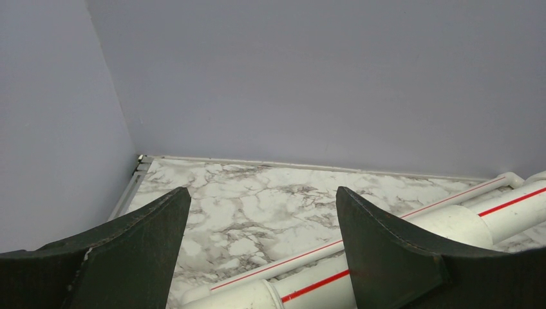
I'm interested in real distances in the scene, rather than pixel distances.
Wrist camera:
A straight line from the spot at (362, 128) to the spot at (351, 172) would be 14 centimeters long.
Looking at the spot at (39, 167) and the spot at (324, 188), the one further back is the spot at (324, 188).
A string stretched from the spot at (176, 18) to the spot at (21, 31) would measure 24 centimeters.
